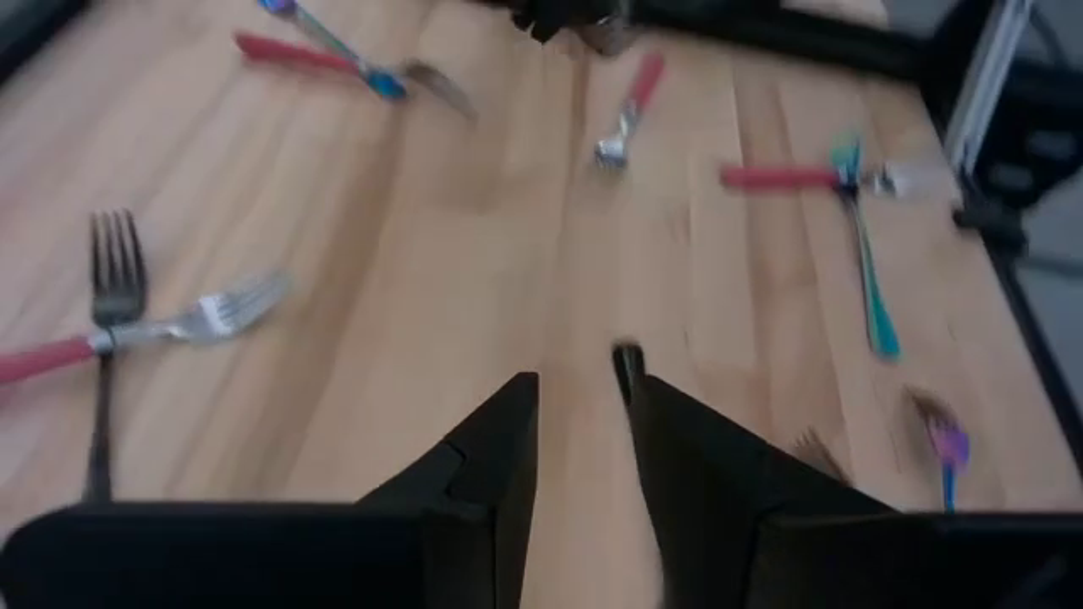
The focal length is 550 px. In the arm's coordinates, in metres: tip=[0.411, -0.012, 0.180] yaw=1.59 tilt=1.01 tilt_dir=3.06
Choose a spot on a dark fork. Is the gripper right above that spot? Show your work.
Dark fork: pixel (119, 269)
Going straight down, the gripper lands at: (509, 589)
Offset right in the picture ≈ -0.230 m
Offset up in the picture ≈ 0.154 m
Picture right, in the arm's axes = (cos(yaw), sin(yaw)) = (cos(1.59), sin(1.59)) = (-0.019, 1.000)
Picture up, in the arm's axes = (-sin(yaw), cos(yaw)) = (-1.000, -0.019)
Move = offset right × picture right + offset up × picture up = -0.230 × (-0.019, 1.000) + 0.154 × (-1.000, -0.019) = (-0.150, -0.233) m
Goal = tip + move = (0.411, -0.012) + (-0.150, -0.233) = (0.261, -0.245) m
Length of the move = √((-0.150)² + (-0.233)²) = 0.277 m
Lined up (within 0.02 m)? 0.277 ≥ 0.02, so no
